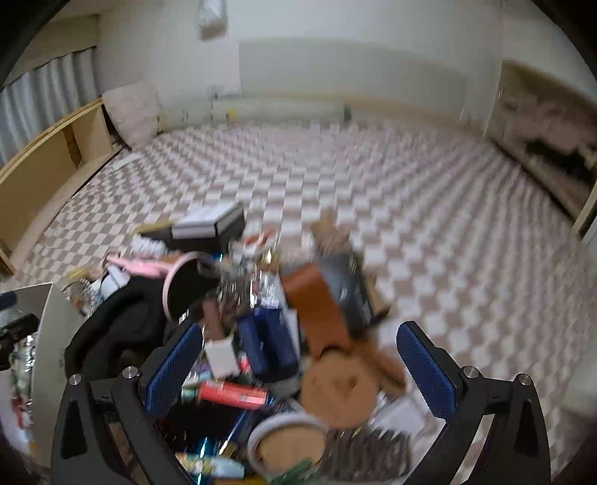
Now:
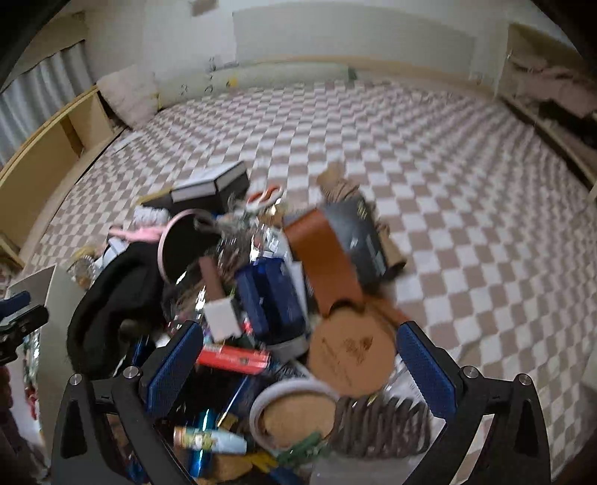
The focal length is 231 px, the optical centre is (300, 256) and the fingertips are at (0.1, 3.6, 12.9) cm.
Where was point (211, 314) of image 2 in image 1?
[212, 353]
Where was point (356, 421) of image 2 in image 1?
[344, 449]
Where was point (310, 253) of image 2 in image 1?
[304, 304]
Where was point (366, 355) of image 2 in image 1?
[352, 393]
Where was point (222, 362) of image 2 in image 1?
[223, 398]
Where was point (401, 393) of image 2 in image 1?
[383, 425]
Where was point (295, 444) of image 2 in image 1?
[288, 470]
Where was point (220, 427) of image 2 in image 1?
[221, 455]
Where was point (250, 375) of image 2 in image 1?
[248, 410]
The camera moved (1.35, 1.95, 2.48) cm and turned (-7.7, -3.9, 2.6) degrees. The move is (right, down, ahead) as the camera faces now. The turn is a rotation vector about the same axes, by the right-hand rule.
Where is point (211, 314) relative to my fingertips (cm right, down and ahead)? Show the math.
Same point in image 1: (212, 353)
Lens distortion: too large to triangulate
Depth ≈ 20.9 cm
Right of the camera ≈ -8.7 cm
Down from the camera ≈ 5.6 cm
Offset = (right, down, depth) − fingertips = (-8.7, 5.6, 20.9) − (0.1, 3.6, 12.9) = (-8.8, 2.0, 8.0) cm
Between the fingers? no
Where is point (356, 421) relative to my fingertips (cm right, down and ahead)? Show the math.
Same point in image 1: (344, 449)
Lens distortion: too large to triangulate
Depth ≈ 15.2 cm
Right of the camera ≈ 4.6 cm
Down from the camera ≈ 13.7 cm
Offset = (right, down, depth) − fingertips = (4.6, 13.7, 15.2) − (0.1, 3.6, 12.9) = (4.5, 10.1, 2.3) cm
Between the fingers? no
